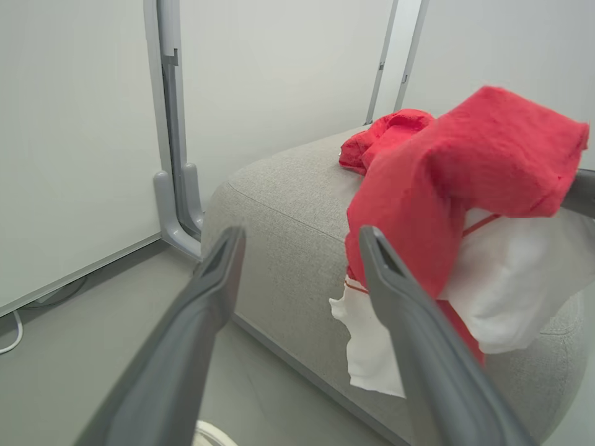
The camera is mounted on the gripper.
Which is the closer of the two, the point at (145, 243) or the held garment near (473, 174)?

The held garment near (473, 174).

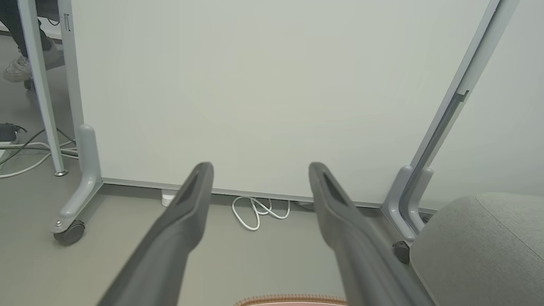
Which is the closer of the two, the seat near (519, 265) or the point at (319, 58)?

The seat near (519, 265).

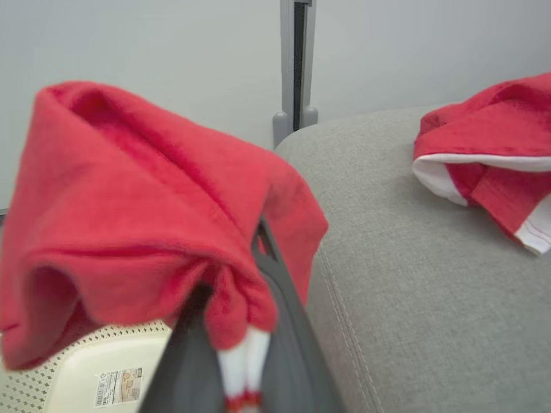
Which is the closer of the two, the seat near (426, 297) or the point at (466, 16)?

The seat near (426, 297).

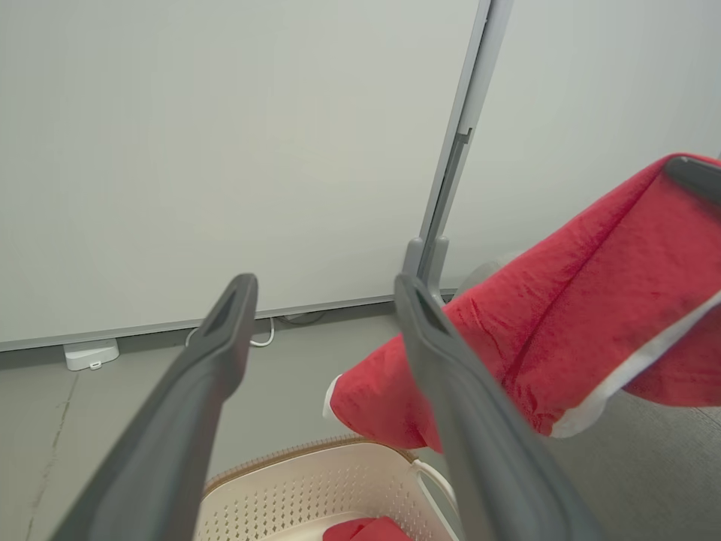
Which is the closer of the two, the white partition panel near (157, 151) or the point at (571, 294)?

The point at (571, 294).

